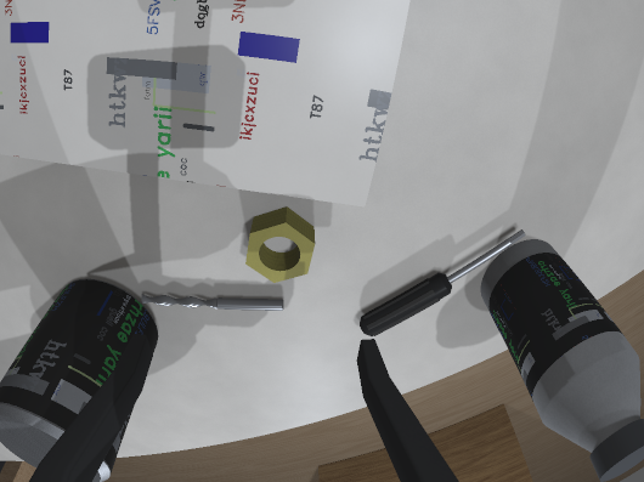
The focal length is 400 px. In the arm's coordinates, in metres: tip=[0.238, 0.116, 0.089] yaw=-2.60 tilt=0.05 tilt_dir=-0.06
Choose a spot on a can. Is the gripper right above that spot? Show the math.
Can: at (66, 368)
Spot straight below the gripper: (268, 235)
Offset right in the image ~ -0.098 m
Offset up in the image ~ -0.048 m
Image right, in the arm's axes = (cos(yaw), sin(yaw)) = (cos(-2.60), sin(-2.60)) = (-0.857, -0.516)
Image up, in the arm's axes = (-sin(yaw), cos(yaw)) = (0.516, -0.857)
Move = offset right * image right + offset up * image up = -0.098 * (-0.857, -0.516) + (-0.048) * (0.516, -0.857) = (0.059, 0.092) m
Goal = tip + move = (0.238, 0.116) + (0.059, 0.092) = (0.297, 0.208) m
Length of the move = sqrt(0.059**2 + 0.092**2) = 0.109 m
Lined up (within 0.02 m)? 0.109 >= 0.02, so no
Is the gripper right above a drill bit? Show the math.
Drill bit: at (219, 302)
Spot straight below the gripper: (268, 235)
Offset right in the image ~ -0.031 m
Offset up in the image ~ -0.055 m
Image right, in the arm's axes = (cos(yaw), sin(yaw)) = (cos(-2.60), sin(-2.60)) = (-0.857, -0.516)
Image up, in the arm's axes = (-sin(yaw), cos(yaw)) = (0.516, -0.857)
Move = offset right * image right + offset up * image up = -0.031 * (-0.857, -0.516) + (-0.055) * (0.516, -0.857) = (-0.002, 0.063) m
Goal = tip + move = (0.238, 0.116) + (-0.002, 0.063) = (0.236, 0.179) m
Length of the move = sqrt((-0.002)**2 + 0.063**2) = 0.063 m
Lined up (within 0.02 m)? 0.063 >= 0.02, so no
